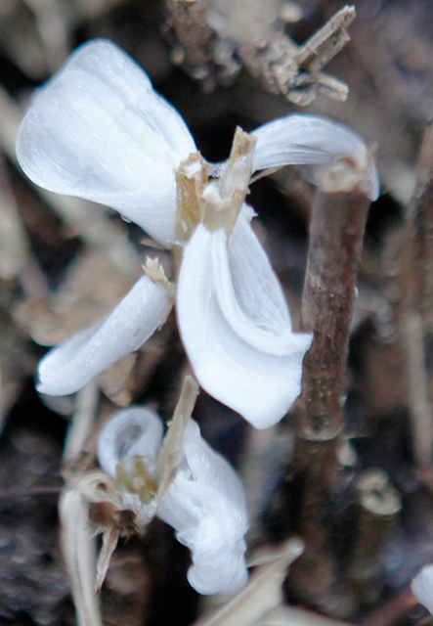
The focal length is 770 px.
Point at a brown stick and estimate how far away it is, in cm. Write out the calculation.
Position in the image: (325, 374)
Edges: (314, 601), (345, 158)
Apparent size = √((345 − 314)² + (601 − 158)²) = 444 px
Real size ≈ 4.6 cm
Distance from the camera = focal length × real size / apparent size = 770 × 4.6 / 444 = 8.0 cm
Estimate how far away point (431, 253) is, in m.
0.095
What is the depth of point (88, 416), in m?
0.100
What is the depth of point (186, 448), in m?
0.081
